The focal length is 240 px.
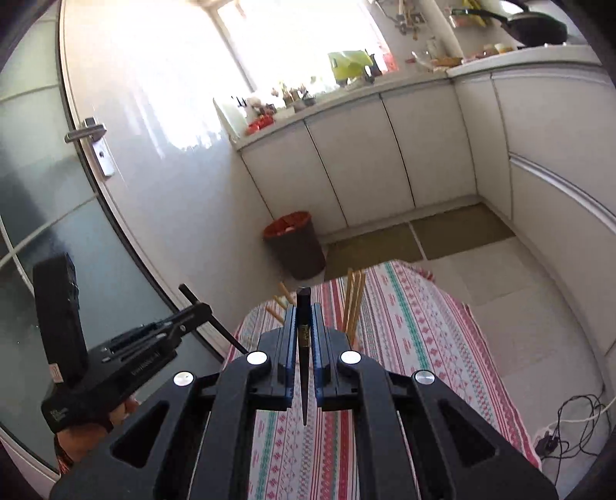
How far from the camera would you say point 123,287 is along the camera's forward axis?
0.407 m

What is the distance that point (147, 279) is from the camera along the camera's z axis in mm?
480

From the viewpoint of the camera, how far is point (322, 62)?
1301mm

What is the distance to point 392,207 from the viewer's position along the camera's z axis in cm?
122.7

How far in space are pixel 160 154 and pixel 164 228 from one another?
27.9cm

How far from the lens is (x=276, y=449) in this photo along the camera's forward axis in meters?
0.328

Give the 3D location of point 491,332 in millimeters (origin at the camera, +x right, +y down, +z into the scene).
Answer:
(589, 248, 544)

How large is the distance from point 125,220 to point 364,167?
106.7 centimetres

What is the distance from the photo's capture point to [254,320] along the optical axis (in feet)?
2.281

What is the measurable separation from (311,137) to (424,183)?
2.100ft

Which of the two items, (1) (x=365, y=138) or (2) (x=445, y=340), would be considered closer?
(2) (x=445, y=340)

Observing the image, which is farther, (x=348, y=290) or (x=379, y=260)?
(x=379, y=260)

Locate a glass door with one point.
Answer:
[49, 184]

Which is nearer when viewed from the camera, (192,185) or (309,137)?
(192,185)

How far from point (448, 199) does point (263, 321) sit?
3.771ft

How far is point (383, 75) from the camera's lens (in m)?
1.217

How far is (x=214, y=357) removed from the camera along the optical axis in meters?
0.608

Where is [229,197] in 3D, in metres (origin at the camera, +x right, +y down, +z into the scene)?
(-0.344, -0.262, 1.039)
